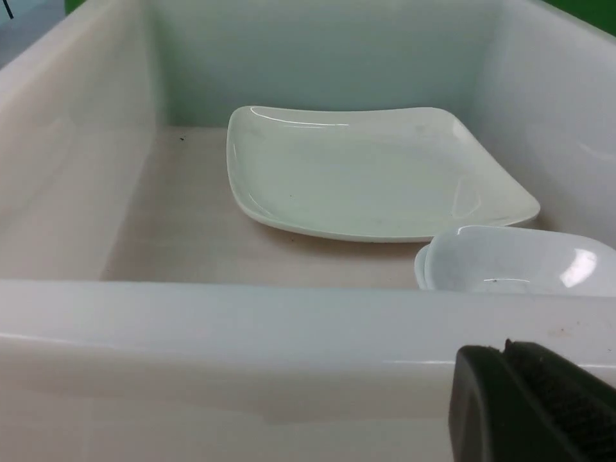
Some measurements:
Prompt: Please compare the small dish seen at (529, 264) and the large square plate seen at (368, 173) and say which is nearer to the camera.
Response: small dish

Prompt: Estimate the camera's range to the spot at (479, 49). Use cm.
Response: 56.2

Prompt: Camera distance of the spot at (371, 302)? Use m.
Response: 0.152

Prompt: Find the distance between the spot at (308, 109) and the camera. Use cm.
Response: 58.7

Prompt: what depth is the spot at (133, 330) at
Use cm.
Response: 13.8

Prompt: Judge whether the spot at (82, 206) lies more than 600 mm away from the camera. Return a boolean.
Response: False

